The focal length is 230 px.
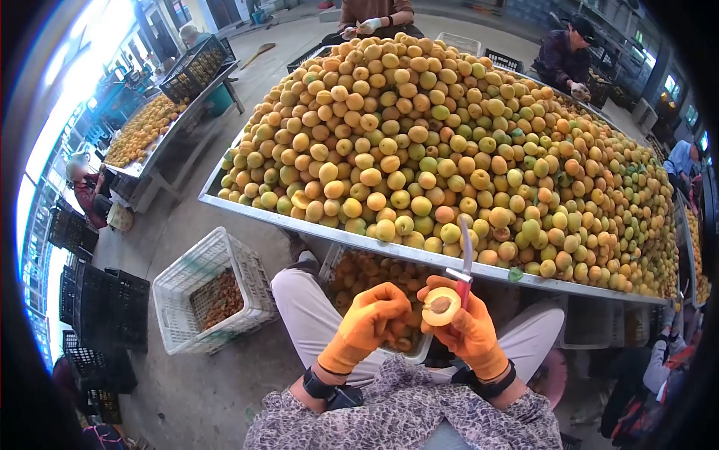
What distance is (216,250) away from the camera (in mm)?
793

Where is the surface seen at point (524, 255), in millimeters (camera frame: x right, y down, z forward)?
(375, 73, 458)

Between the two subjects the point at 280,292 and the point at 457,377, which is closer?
the point at 457,377

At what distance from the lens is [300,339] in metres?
0.424

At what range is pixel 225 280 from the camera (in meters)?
0.886

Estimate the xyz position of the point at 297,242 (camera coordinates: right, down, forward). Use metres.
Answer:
(-0.297, 0.076, 0.926)

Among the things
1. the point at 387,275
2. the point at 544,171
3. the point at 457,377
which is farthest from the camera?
the point at 387,275

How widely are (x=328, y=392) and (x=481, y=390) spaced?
0.761 ft

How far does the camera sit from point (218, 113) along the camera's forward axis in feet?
4.122

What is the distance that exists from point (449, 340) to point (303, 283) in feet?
1.112

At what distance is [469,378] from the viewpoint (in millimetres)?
291

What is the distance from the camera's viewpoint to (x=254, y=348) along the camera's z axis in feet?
2.529

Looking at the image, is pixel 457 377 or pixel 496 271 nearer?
pixel 457 377

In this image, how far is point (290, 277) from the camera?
1.609 feet

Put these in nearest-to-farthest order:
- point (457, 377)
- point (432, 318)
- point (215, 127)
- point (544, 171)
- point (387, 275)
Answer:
point (432, 318) → point (457, 377) → point (544, 171) → point (387, 275) → point (215, 127)

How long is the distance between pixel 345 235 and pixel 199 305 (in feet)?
3.052

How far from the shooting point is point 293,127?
512mm

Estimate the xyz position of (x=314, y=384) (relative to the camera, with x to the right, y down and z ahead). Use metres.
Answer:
(-0.079, 0.234, 0.270)

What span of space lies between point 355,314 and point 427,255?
228 millimetres

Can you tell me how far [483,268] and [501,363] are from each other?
0.222 m

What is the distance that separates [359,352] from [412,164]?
43.9 centimetres

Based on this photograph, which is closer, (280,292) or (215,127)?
(280,292)

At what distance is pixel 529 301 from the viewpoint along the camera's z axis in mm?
553
